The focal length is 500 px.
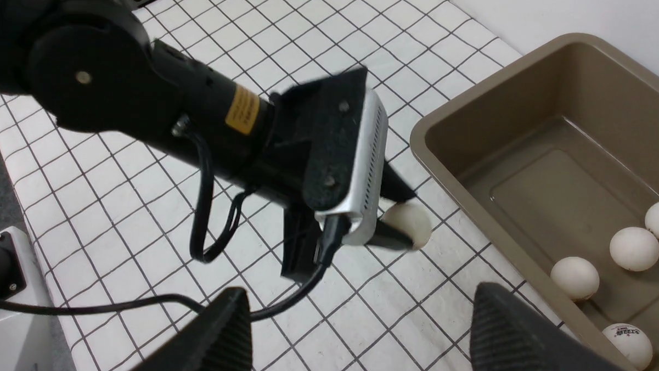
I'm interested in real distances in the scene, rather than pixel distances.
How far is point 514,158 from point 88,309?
0.476 metres

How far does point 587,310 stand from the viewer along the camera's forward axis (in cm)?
44.8

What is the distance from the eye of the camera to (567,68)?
51.5 centimetres

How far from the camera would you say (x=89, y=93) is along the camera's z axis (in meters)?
0.232

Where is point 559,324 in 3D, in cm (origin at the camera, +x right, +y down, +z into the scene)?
(20.9, 12.7, 44.8)

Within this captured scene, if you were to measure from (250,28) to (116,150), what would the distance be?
250 mm

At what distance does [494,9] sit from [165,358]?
0.637 metres

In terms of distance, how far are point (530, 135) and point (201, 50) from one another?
451 millimetres

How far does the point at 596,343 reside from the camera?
1.155 ft

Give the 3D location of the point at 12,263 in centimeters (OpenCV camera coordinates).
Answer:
(-34.2, 8.4, 54.9)

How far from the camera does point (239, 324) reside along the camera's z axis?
0.106 metres

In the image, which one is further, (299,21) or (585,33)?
(299,21)

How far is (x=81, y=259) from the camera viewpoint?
1.819ft

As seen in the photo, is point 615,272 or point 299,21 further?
point 299,21

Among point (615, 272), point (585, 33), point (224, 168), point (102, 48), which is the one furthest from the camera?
point (585, 33)

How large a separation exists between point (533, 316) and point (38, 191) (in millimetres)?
647

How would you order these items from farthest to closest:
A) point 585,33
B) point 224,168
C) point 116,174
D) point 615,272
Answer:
point 116,174
point 585,33
point 615,272
point 224,168

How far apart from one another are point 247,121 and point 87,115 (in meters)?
0.077

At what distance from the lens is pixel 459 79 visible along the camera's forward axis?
2.012 feet

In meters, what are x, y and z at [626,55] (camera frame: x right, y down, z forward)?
(0.286, -0.125, 0.475)

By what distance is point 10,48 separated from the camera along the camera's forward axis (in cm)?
21.8

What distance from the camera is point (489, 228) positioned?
1.339ft
